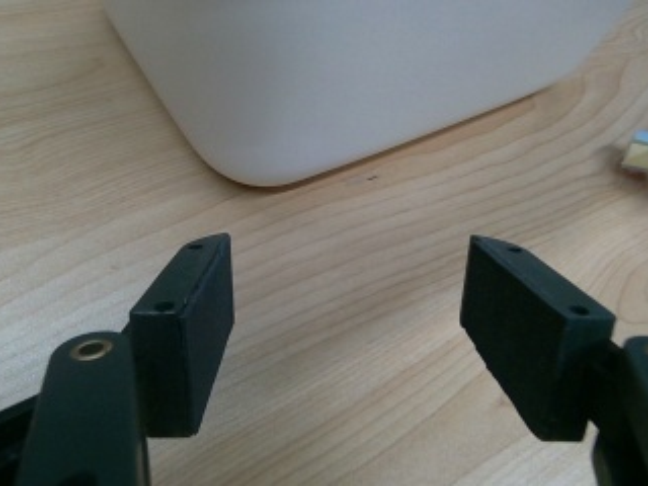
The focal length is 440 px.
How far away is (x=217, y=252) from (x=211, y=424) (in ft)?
0.244

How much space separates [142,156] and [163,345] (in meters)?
0.137

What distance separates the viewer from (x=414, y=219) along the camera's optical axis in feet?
0.660

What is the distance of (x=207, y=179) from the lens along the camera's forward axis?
0.188m

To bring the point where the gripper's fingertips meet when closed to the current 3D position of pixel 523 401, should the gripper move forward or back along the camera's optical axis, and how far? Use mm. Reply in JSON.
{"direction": "back", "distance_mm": 32}

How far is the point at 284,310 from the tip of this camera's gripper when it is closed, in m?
0.058

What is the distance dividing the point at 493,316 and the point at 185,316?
61 mm

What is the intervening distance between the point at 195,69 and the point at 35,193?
0.271 ft

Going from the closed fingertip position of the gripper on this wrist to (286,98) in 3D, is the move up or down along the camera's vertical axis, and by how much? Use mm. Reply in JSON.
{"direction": "up", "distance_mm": 54}

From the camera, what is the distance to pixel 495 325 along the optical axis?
91 millimetres

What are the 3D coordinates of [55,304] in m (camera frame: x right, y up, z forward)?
(-0.092, -0.021, 0.146)

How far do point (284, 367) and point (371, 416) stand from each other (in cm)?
3.4

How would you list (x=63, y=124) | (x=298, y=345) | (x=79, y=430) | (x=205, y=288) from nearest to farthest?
(x=79, y=430)
(x=205, y=288)
(x=298, y=345)
(x=63, y=124)

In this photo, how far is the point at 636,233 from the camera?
226 millimetres

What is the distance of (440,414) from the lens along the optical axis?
157mm

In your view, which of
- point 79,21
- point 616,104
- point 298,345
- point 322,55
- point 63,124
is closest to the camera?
point 322,55

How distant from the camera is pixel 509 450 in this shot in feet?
0.509

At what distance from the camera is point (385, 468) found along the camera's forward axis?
144 mm

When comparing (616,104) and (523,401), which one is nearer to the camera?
(523,401)

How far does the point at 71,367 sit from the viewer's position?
0.062 metres

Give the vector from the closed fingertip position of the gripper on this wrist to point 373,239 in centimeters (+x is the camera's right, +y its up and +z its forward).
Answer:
(1.6, 0.9, 7.7)

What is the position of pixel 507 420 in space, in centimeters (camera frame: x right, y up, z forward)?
(6.6, -6.4, 16.1)

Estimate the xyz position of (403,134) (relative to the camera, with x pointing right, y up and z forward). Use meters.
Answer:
(0.036, 0.049, 0.202)

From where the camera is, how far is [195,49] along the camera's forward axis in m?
0.137

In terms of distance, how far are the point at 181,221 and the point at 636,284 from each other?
207 millimetres

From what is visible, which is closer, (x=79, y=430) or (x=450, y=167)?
(x=79, y=430)
